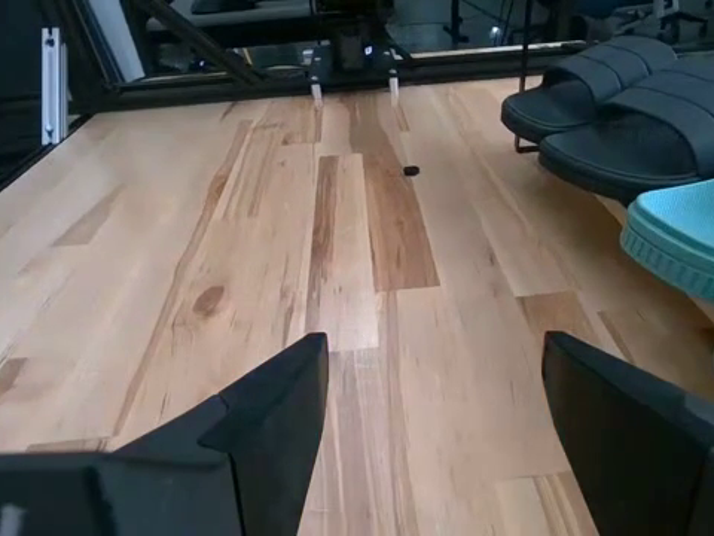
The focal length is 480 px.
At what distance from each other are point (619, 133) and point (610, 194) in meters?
0.059

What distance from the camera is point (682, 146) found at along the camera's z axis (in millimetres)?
287

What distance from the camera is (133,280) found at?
1.166 ft

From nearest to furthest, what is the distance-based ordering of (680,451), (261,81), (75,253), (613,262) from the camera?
(680,451) < (613,262) < (75,253) < (261,81)

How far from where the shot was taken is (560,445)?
21.5 cm

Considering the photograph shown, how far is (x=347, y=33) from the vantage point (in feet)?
2.128

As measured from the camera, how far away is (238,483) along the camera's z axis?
0.060 meters

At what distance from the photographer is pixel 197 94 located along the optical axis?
69.0cm

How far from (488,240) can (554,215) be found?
64mm

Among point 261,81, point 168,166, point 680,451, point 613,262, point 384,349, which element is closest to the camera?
point 680,451

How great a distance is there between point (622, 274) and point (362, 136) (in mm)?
325

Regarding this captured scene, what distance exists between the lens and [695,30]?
333.0 cm

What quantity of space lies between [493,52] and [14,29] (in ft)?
2.206

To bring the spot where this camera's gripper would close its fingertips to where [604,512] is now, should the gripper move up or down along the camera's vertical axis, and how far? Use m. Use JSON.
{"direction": "down", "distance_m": 0.023}

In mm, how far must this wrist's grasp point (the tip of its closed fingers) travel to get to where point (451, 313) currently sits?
190

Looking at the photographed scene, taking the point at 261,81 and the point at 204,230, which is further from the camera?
the point at 261,81

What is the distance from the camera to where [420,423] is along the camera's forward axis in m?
0.235

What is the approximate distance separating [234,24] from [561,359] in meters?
0.973

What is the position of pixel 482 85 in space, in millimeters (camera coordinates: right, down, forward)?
(173, -249, 650)

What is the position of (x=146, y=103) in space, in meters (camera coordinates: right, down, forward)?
(-0.289, -0.228, 0.695)

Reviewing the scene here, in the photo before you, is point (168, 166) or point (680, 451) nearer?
point (680, 451)

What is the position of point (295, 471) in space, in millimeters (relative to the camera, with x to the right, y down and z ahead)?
(-10, 34, 82)

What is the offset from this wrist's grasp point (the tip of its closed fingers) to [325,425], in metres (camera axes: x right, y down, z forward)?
(-0.035, 0.058, 0.132)

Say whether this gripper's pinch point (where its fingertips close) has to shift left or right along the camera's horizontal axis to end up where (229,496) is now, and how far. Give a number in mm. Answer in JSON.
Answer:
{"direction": "left", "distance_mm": 35}

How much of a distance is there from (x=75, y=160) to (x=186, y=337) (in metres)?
0.371

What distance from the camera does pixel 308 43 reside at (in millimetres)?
949

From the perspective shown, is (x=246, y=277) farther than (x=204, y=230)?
No
